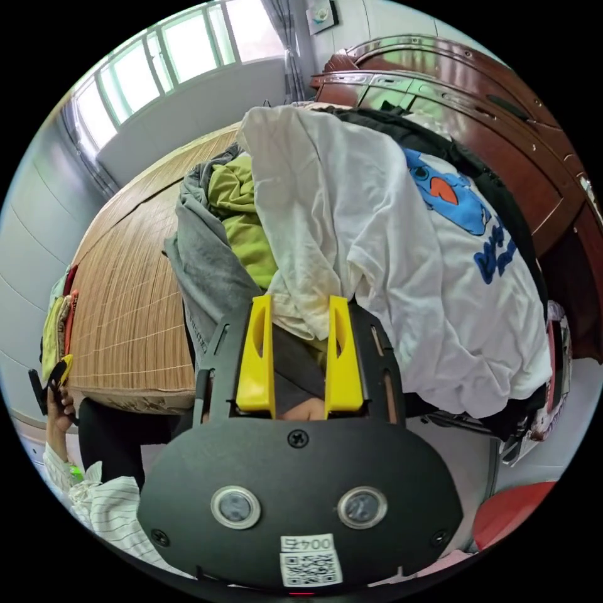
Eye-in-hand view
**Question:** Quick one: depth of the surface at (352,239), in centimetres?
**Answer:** 17.7 centimetres

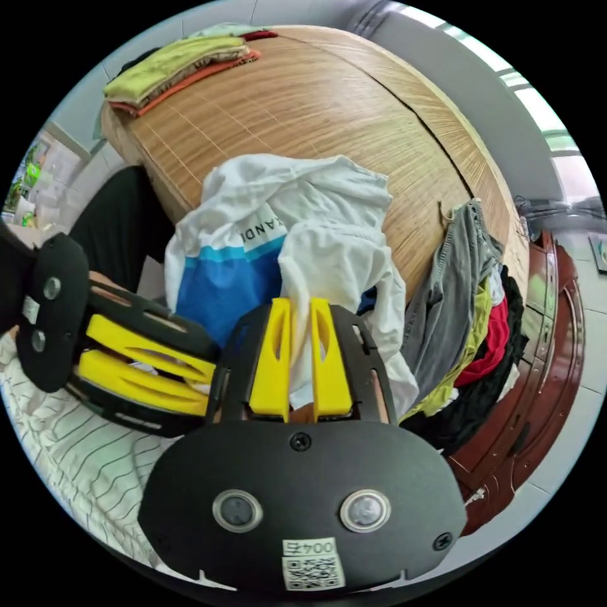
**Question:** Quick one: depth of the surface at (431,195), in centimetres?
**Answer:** 33.3 centimetres

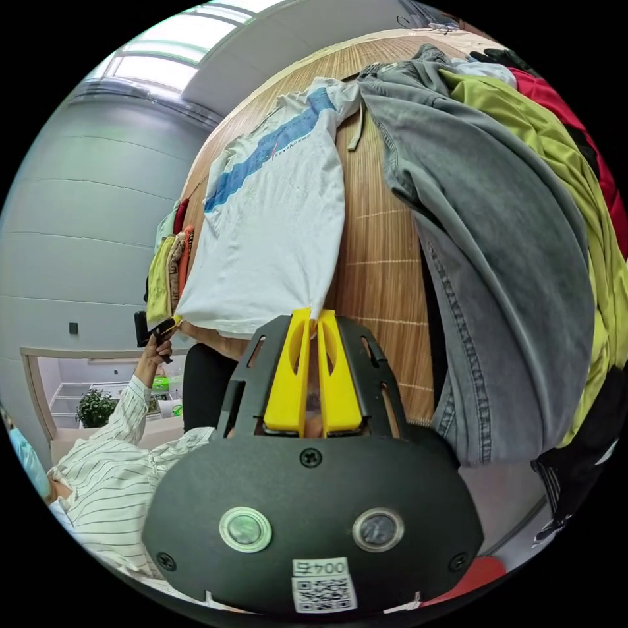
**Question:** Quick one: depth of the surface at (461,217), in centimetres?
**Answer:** 10.1 centimetres

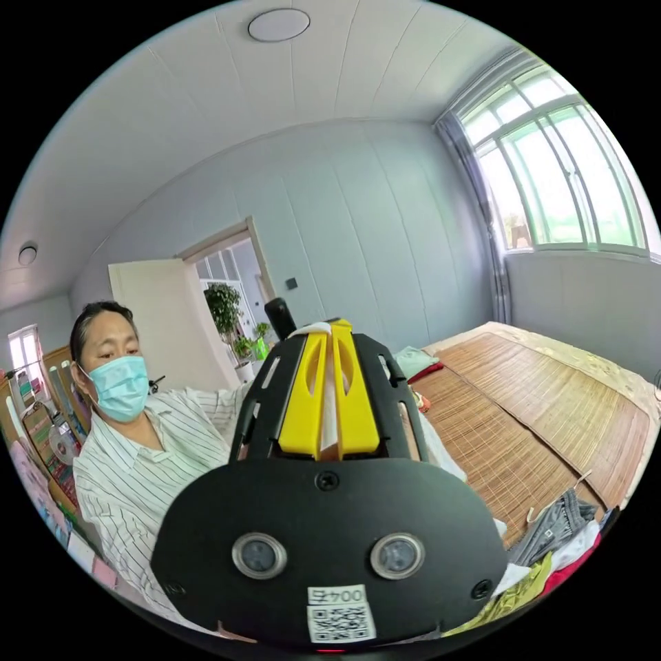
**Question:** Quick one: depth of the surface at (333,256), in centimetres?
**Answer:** 184.4 centimetres

